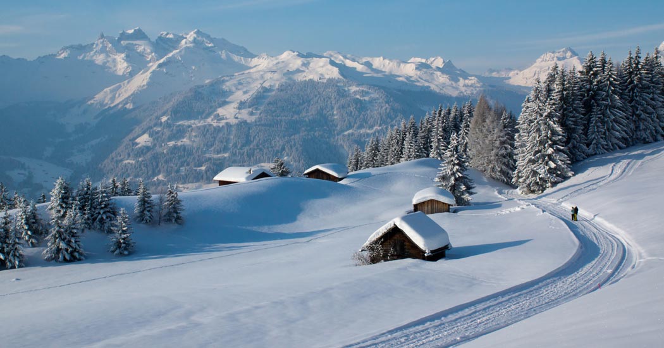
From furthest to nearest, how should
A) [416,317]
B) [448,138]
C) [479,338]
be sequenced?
1. [448,138]
2. [416,317]
3. [479,338]

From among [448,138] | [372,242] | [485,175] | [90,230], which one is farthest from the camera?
[448,138]

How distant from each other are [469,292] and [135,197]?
3894 cm

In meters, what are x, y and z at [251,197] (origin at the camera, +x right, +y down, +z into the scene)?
(-9.94, 2.84, 49.47)

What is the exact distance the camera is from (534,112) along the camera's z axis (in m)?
47.5

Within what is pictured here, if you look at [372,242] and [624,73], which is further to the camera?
[624,73]

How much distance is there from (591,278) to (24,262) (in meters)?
36.3

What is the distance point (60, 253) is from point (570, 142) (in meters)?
55.4

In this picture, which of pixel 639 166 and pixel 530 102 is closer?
pixel 639 166

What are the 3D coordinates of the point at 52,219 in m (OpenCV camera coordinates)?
(-23.93, 3.88, 34.41)

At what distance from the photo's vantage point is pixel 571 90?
49844mm

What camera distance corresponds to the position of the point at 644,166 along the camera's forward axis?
42.6 m

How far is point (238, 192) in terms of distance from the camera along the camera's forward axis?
50.1 metres

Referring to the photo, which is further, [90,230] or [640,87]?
[640,87]

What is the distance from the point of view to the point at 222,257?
1262 inches

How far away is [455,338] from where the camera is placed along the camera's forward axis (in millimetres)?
11492

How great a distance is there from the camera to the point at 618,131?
50.0 meters

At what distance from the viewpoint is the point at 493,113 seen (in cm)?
6259

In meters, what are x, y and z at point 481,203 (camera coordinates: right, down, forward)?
(16.89, 3.32, 45.34)

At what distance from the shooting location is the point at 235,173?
63.4 m

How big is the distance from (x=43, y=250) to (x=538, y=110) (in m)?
51.2

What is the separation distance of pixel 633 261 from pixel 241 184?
144 ft

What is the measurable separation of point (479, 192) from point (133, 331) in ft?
159
